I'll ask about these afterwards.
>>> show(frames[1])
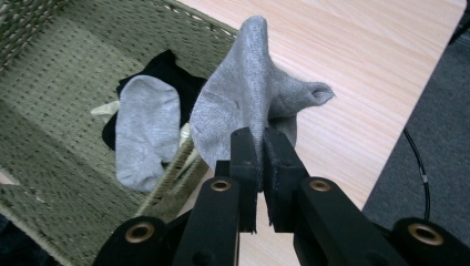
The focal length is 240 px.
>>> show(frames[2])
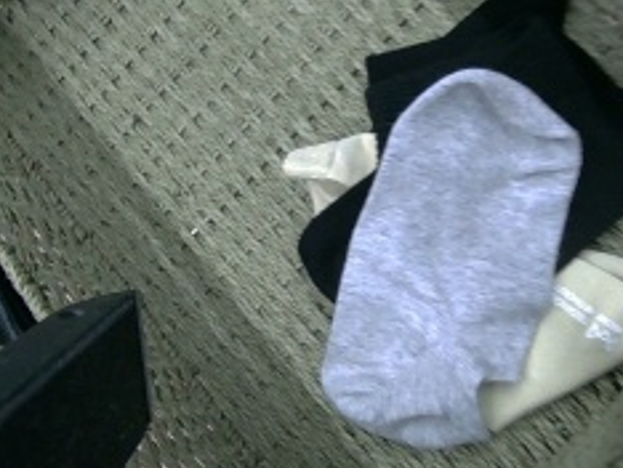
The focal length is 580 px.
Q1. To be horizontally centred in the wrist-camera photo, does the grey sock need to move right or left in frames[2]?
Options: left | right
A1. left

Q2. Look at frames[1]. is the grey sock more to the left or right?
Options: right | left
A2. left

